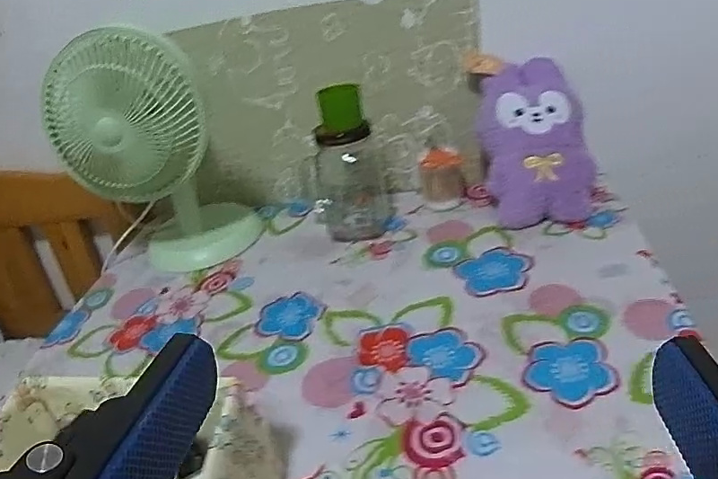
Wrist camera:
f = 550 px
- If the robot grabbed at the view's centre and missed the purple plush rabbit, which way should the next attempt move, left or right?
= right
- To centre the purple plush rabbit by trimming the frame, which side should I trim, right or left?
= left
